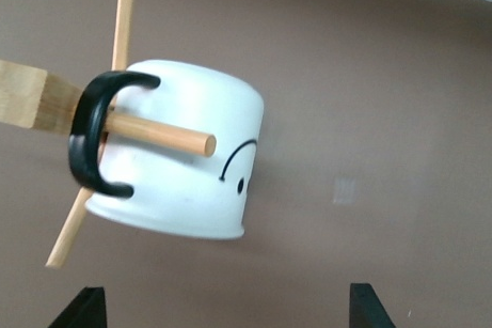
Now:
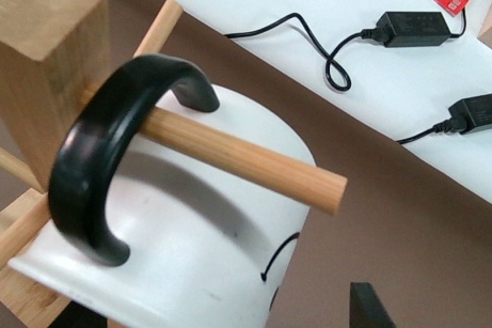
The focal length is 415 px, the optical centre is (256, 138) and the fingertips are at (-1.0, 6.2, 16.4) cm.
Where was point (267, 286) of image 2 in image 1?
[228, 182]
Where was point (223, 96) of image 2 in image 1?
[165, 72]
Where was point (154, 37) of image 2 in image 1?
[121, 26]
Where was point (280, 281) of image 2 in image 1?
[243, 174]
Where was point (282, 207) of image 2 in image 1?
[229, 128]
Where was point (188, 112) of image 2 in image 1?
[143, 92]
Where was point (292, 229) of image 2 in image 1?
[243, 138]
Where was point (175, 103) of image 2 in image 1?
[134, 88]
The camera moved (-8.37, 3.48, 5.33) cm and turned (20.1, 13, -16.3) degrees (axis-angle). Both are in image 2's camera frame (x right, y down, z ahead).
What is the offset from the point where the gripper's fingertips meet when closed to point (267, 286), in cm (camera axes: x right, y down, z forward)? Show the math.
In image 1: (228, 182)
Lens distortion: small
Corrected for the turn = (228, 182) rotated by (-20.1, -13, 16.3) degrees = (86, 320)
Shift in x = 86 - 267 = -181 px
Pixels from centre = 86 - 256 = -170 px
Depth = (focal length × move right - pixels from centre × move ahead) / shift = (415 × (-8.37) - (-170) × 5.33) / (-181) = (-3473.55 - (-906.1)) / (-181) = -2567.45 / (-181) = 14.2 cm
Right of the camera = (x - centre x) × depth / focal length = (267 - 256) × 14.2 / 415 = 0.4 cm
Down from the camera = (y - centre y) × depth / focal length = (286 - 138) × 14.2 / 415 = 5.1 cm
Offset = (right, down, depth) - fingertips = (0.4, 5.1, 14.2) - (-1.0, 6.2, 16.4) = (1.4, -1.1, -2.2) cm
Would closing now pinch that exact spot? maybe
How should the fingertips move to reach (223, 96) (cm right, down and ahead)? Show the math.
In image 1: (165, 72)
Lens distortion: small
Corrected for the turn = (165, 72) rotated by (-20.1, -13, 16.3) degrees = (64, 179)
Shift in x = 64 - 223 = -159 px
Pixels from centre = 64 - 256 = -192 px
Depth = (focal length × move right - pixels from centre × move ahead) / shift = (415 × (-8.37) - (-192) × 5.33) / (-159) = (-3473.55 - (-1023.36)) / (-159) = -2450.19 / (-159) = 15.4 cm
Right of the camera = (x - centre x) × depth / focal length = (223 - 256) × 15.4 / 415 = -1.2 cm
Down from the camera = (y - centre y) × depth / focal length = (96 - 138) × 15.4 / 415 = -1.6 cm
Offset = (right, down, depth) - fingertips = (-1.2, -1.6, 15.4) - (-1.0, 6.2, 16.4) = (-0.2, -7.8, -1.0) cm
Would closing now pinch that exact spot? no
